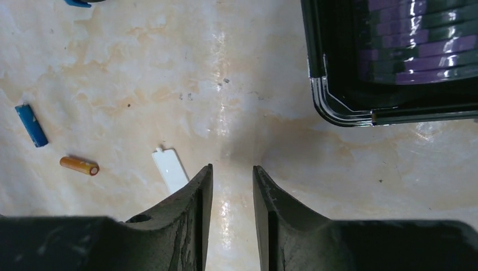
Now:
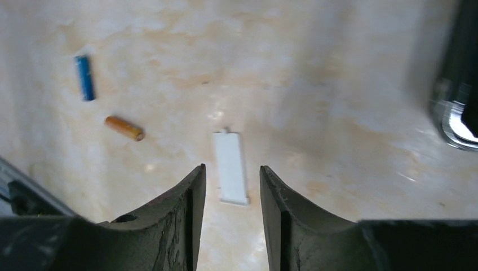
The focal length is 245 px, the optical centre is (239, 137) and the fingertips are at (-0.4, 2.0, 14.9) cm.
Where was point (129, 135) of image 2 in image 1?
[83, 172]
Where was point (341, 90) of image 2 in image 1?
[245, 83]
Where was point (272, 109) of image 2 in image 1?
[193, 117]
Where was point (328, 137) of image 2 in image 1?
[251, 134]
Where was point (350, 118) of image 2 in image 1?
[264, 110]
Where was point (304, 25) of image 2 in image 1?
[189, 25]
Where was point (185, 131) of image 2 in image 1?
[129, 157]
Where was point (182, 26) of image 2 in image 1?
[91, 55]
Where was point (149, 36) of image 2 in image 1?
[68, 72]
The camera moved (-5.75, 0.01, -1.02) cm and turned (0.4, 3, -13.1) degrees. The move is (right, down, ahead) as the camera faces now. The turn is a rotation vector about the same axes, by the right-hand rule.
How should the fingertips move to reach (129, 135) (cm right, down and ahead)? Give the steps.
Match in image 1: (83, 172)
Lens distortion: small
Without the rotation = (83, 172) rotated by (-0.4, -3, 13.1) degrees = (60, 136)
Parallax in x = 60 - 129 = -69 px
Pixels from centre = 60 - 239 = -179 px
Depth = (focal length * move right - pixels from centre * move ahead) / parallax = (245 * (-5.75) - (-179) * (-1.02)) / (-69) = (-1408.75 - 182.58) / (-69) = -1591.33 / (-69) = 23.1 cm
Right of the camera = (x - centre x) * depth / focal length = (129 - 239) * 23.1 / 245 = -10.4 cm
Down from the camera = (y - centre y) * depth / focal length = (135 - 137) * 23.1 / 245 = -0.2 cm
From the fingertips = (right, down, depth) - fingertips = (-10.4, -0.2, 23.1) - (-0.4, 2.0, 14.9) = (-10.0, -2.2, 8.2) cm
Between the fingers? no
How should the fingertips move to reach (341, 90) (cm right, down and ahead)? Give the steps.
Match in image 1: (245, 83)
Lens distortion: small
Without the rotation = (245, 83) rotated by (-0.4, -3, 13.1) degrees = (244, 86)
Parallax in x = 244 - 341 = -97 px
Pixels from centre = 244 - 239 = 5 px
Depth = (focal length * move right - pixels from centre * move ahead) / parallax = (245 * (-5.75) - 5 * (-1.02)) / (-97) = (-1408.75 - (-5.1)) / (-97) = -1403.65 / (-97) = 14.5 cm
Right of the camera = (x - centre x) * depth / focal length = (341 - 239) * 14.5 / 245 = 6.0 cm
Down from the camera = (y - centre y) * depth / focal length = (90 - 137) * 14.5 / 245 = -2.8 cm
From the fingertips = (right, down, depth) - fingertips = (6.0, -2.8, 14.5) - (-0.4, 2.0, 14.9) = (6.4, -4.8, -0.4) cm
Between the fingers? no
